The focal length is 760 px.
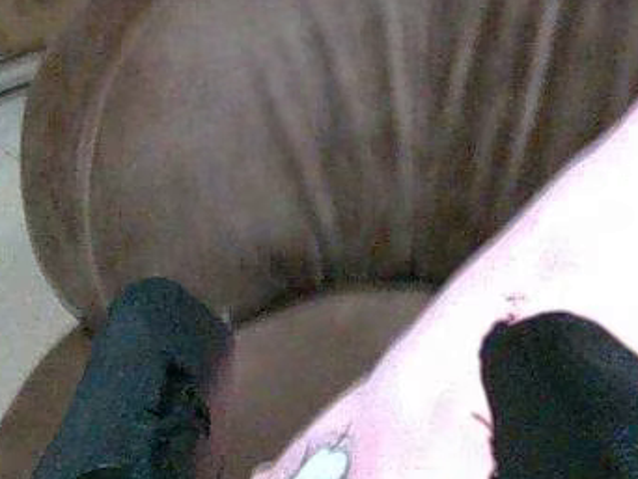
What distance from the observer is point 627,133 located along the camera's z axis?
37.9 cm

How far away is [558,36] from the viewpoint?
1.891ft

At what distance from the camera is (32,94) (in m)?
0.55

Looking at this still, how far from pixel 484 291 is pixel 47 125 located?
340 mm

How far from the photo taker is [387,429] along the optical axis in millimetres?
379

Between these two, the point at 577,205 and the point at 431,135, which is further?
the point at 431,135

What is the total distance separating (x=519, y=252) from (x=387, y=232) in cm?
28.8

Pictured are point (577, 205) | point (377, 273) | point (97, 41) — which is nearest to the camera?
point (577, 205)

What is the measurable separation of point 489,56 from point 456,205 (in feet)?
0.40

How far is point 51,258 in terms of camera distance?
577mm

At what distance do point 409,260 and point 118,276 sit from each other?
25.5cm

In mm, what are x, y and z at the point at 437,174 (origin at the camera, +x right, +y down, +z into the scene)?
(98, -54, 630)

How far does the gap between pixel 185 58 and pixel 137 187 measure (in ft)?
0.33

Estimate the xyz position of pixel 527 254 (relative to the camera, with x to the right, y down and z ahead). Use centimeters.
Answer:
(10.1, 0.7, 36.9)

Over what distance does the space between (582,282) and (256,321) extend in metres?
0.37

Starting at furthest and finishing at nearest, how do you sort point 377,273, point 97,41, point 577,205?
point 377,273
point 97,41
point 577,205

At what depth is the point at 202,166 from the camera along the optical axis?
57.1 centimetres

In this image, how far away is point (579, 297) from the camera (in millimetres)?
329

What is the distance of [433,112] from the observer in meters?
0.61

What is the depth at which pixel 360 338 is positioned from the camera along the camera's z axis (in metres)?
0.64

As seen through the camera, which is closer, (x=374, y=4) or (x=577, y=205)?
(x=577, y=205)

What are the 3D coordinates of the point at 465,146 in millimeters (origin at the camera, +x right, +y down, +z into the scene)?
(118, -75, 616)

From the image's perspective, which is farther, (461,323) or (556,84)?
(556,84)
